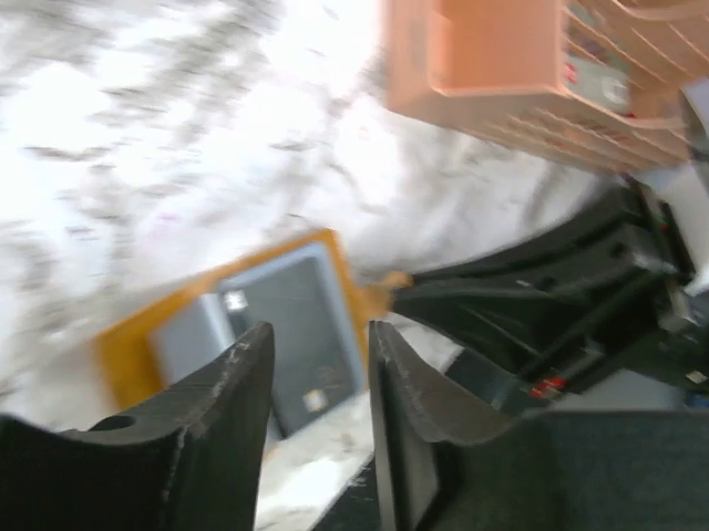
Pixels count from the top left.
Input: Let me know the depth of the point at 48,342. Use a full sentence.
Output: The point at 48,342 has a depth from the camera of 196 millimeters.
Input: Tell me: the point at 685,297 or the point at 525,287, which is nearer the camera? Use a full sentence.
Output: In the depth comparison of the point at 685,297 and the point at 525,287, the closer one is the point at 685,297.
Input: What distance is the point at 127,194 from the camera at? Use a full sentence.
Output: The range from the camera to the point at 127,194 is 217 millimeters.
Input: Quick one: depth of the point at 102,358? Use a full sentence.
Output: From the lens, the point at 102,358 is about 209 millimeters away.
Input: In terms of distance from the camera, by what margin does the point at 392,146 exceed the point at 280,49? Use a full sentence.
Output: The depth of the point at 392,146 exceeds that of the point at 280,49 by 54 millimeters.
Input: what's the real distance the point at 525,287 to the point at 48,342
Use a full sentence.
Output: distance from the point at 525,287 to the point at 48,342 is roughly 210 millimeters
